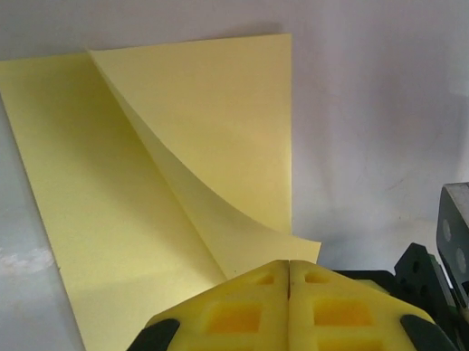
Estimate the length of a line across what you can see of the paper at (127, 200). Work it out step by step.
Actual size ≈ 10.0 cm
Opposite edges: (40, 213), (288, 178)
Size in pixels = √((288 - 40)² + (213 - 178)²) = 250 px
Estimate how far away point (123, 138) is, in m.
0.11
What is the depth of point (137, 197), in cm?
12.0
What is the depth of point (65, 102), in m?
0.10
